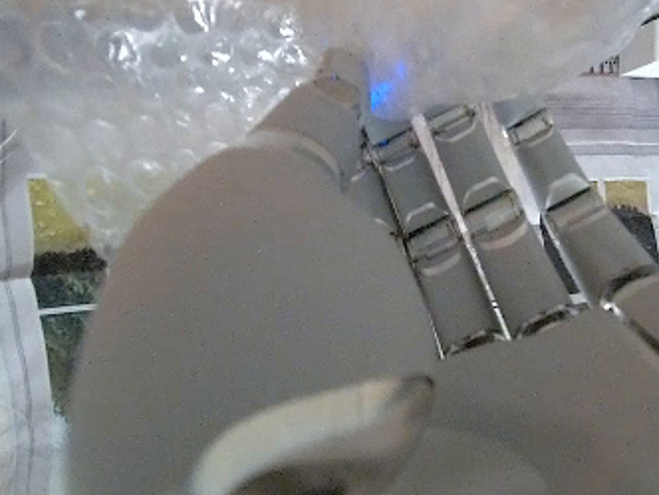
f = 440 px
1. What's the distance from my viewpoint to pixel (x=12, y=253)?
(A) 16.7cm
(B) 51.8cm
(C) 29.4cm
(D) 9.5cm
B
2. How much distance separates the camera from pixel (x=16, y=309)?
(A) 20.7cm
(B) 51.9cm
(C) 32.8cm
B
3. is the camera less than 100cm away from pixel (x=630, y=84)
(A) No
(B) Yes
B
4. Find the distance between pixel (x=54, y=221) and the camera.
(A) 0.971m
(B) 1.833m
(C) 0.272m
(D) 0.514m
D
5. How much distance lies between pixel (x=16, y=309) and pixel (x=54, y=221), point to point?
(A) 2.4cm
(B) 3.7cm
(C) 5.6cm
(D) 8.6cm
D
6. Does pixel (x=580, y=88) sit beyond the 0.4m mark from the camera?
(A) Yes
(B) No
A
